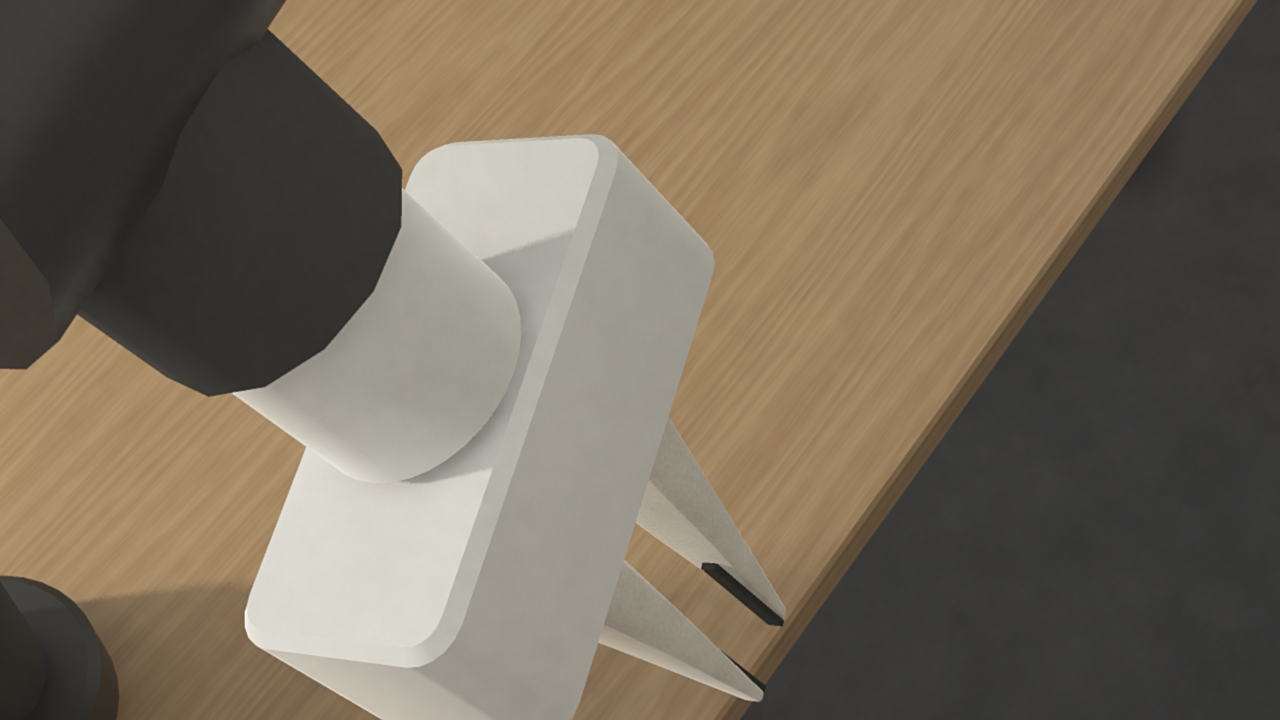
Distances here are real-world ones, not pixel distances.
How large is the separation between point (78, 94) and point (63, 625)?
0.57 m

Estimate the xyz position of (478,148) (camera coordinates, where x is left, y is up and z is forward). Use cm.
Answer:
(3.3, 4.3, 41.6)

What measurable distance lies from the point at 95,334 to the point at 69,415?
1.70 inches

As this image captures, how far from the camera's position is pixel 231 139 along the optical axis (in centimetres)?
31.3

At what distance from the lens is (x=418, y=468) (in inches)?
14.73

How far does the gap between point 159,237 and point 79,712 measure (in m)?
0.52

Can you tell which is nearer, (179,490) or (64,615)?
(64,615)

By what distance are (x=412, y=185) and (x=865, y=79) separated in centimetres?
59.7

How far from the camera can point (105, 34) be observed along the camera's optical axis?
0.28 meters

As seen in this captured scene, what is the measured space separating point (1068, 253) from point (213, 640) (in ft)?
1.37

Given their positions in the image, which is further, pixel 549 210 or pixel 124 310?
pixel 549 210

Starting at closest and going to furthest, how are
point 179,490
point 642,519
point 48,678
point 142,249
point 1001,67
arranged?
point 142,249 → point 642,519 → point 48,678 → point 179,490 → point 1001,67

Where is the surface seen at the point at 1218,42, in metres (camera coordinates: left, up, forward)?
(-0.282, 0.155, 1.008)

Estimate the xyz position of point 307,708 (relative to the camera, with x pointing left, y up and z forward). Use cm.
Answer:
(13.2, -13.9, 82.2)

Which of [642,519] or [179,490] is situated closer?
[642,519]

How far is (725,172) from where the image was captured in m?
0.96

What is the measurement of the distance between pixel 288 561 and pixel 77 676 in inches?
17.49

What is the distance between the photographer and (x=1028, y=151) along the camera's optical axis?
96.0 centimetres

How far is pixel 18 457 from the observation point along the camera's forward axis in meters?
0.89

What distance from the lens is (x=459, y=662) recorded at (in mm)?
363

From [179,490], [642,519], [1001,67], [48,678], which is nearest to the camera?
[642,519]

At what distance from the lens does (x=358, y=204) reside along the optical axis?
0.34m

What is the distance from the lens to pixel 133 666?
836 mm
